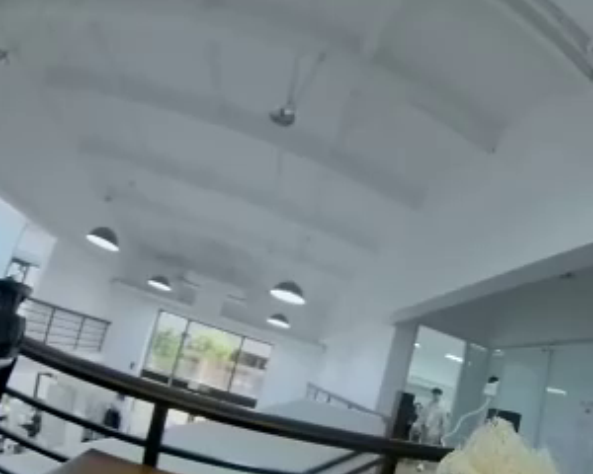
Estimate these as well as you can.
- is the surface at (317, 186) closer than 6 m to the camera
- yes
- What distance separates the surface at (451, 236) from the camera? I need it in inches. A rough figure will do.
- 103 in
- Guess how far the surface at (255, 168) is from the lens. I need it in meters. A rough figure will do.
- 4.59 m
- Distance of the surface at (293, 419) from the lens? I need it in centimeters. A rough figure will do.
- 109 cm
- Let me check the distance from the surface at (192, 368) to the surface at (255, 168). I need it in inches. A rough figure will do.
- 193 in
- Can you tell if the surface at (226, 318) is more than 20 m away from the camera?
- no
